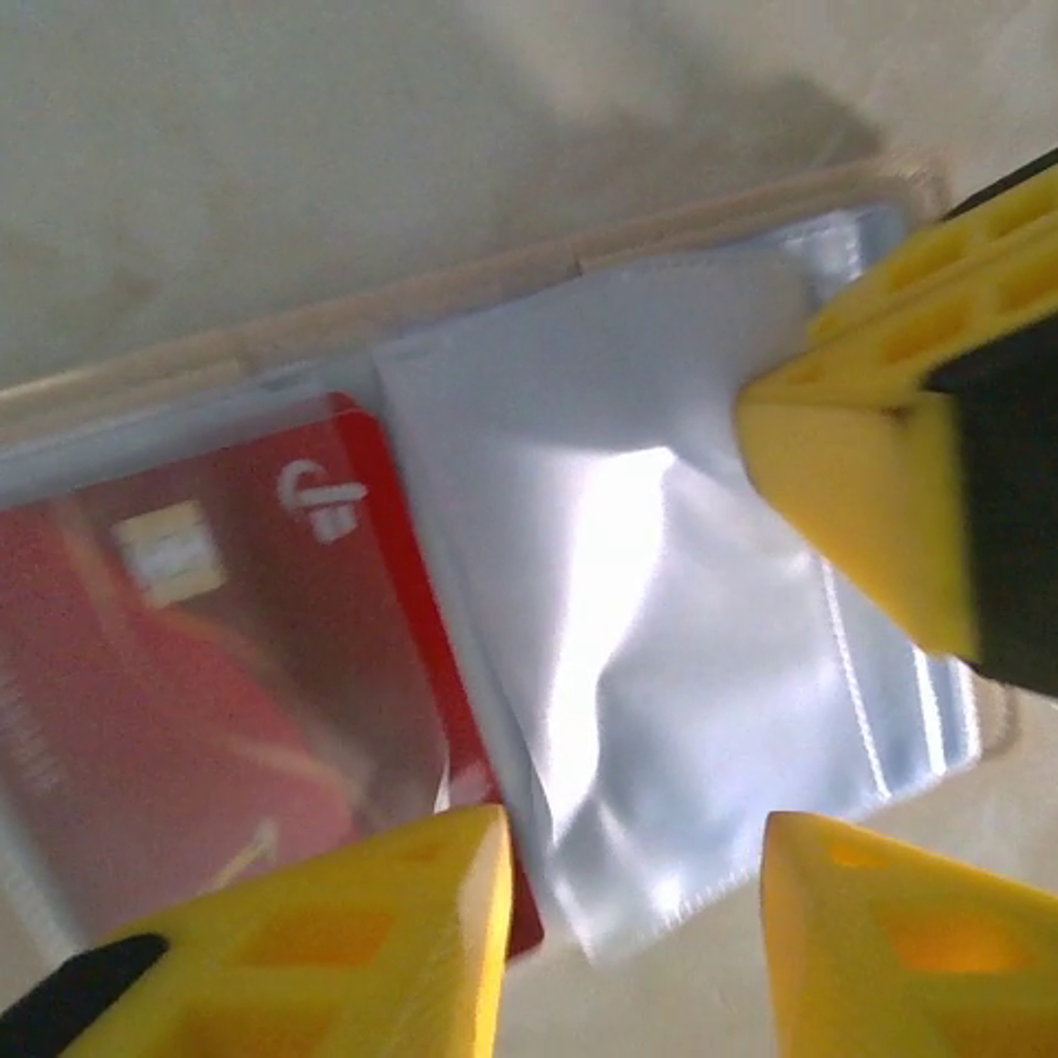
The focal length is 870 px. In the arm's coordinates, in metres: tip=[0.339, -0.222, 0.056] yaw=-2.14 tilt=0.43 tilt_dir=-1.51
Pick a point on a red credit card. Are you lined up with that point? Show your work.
Red credit card: pixel (195, 660)
Going straight down, the gripper lands at: (557, 734)
Offset right in the image ~ -0.046 m
Offset up in the image ~ 0.014 m
Image right, in the arm's axes = (cos(yaw), sin(yaw)) = (cos(-2.14), sin(-2.14)) = (-0.539, -0.842)
Image up, in the arm's axes = (-sin(yaw), cos(yaw)) = (0.842, -0.539)
Move = offset right * image right + offset up * image up = -0.046 * (-0.539, -0.842) + 0.014 * (0.842, -0.539) = (0.037, 0.031) m
Target = tip + move = (0.339, -0.222) + (0.037, 0.031) = (0.376, -0.191) m
Length of the move = sqrt(0.037**2 + 0.031**2) = 0.048 m
Lined up (within 0.02 m)? 0.048 >= 0.02, so no
